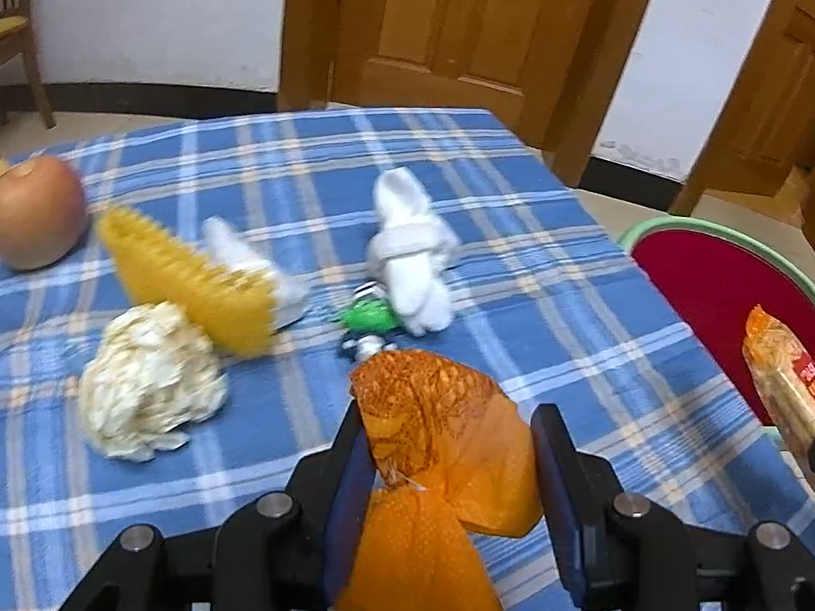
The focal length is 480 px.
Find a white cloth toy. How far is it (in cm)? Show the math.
Location: (411, 249)
Opposite edges: (406, 329), (418, 181)
Span in the image = √((418 - 406)² + (329 - 181)²) = 148 px
Real span ≈ 8.0 cm
Distance from the camera = focal length · real span / span in the image = 480 · 8.0 / 148 = 25.9 cm
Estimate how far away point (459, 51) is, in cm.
143.3
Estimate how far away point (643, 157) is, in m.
1.42
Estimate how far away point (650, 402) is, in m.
0.25
